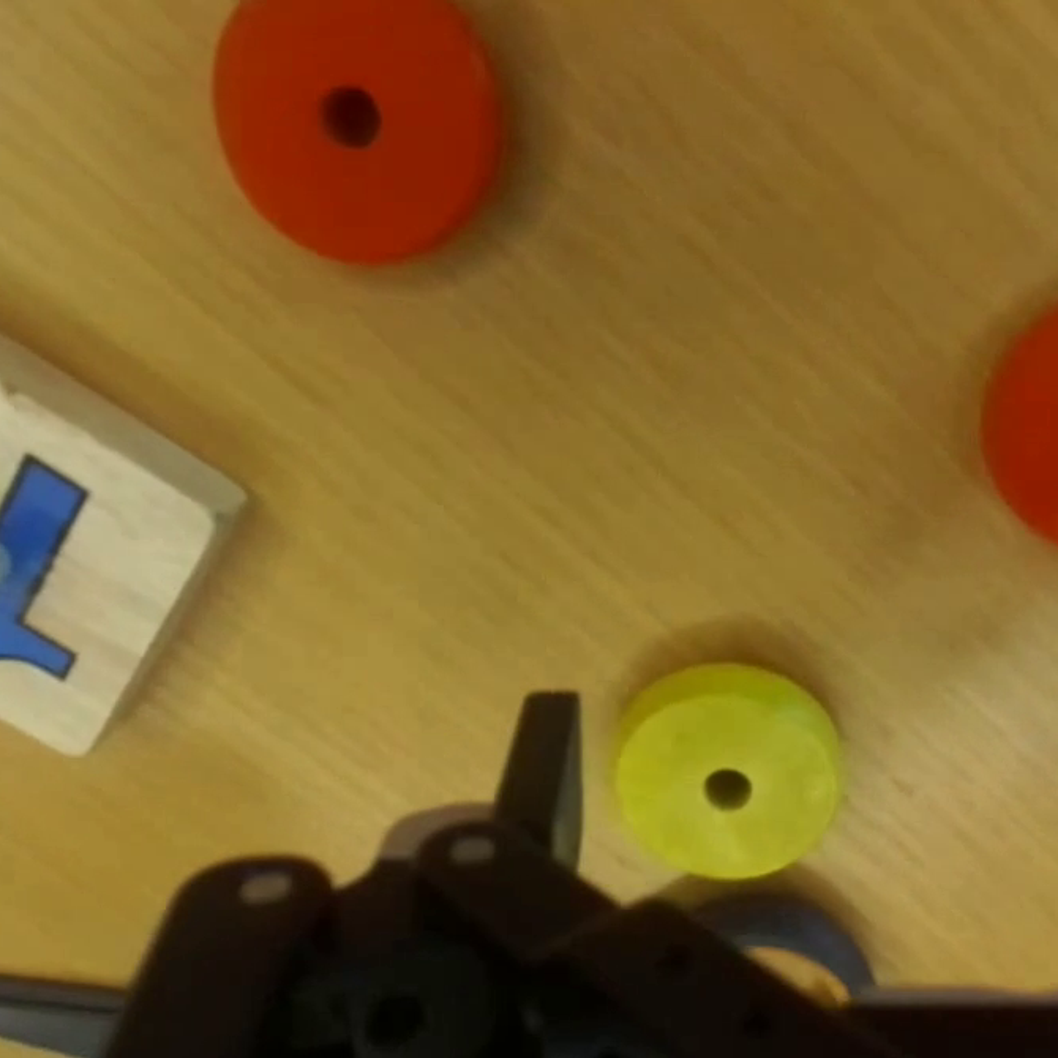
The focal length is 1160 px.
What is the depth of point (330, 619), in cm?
18.7
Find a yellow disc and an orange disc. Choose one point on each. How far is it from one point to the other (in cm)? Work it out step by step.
Yellow disc: at (730, 736), depth: about 18.0 cm
Orange disc: at (359, 105), depth: about 14.9 cm
Offset in the image plane: about 9.9 cm
Depth offset = 18.0 - 14.9 = 3.1 cm
Total distance = sqrt(offset in the image plane^2 + depth offset^2) = sqrt(9.9^2 + 3.1^2) = 10.4 cm
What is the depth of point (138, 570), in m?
0.173
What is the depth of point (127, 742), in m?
0.200
